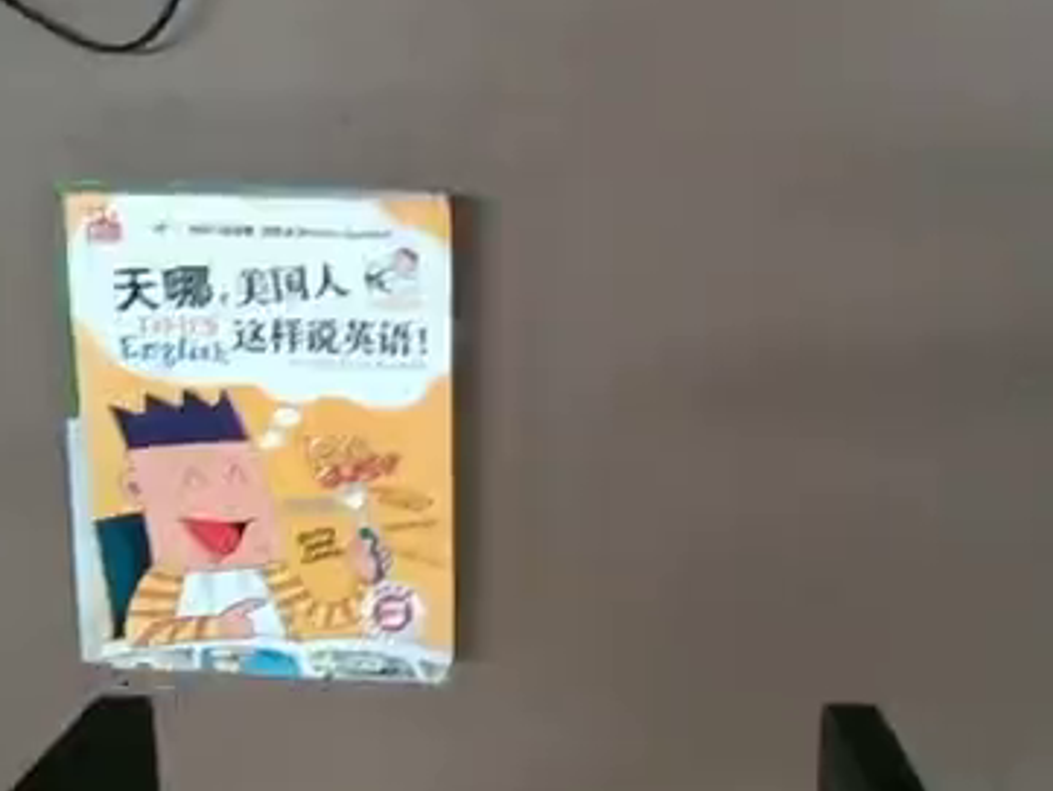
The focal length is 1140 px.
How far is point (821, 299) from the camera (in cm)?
53.8
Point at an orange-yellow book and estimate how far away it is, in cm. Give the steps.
Position in the image: (266, 430)
Edge pixels: (259, 197), (259, 675)
Size in the image = 675 - 197 = 478 px
Actual size ≈ 23.5 cm
Distance from the camera = focal length · actual size / size in the image = 1140 · 23.5 / 478 = 56.0 cm
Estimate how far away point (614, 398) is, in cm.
55.0
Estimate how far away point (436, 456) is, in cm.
53.3
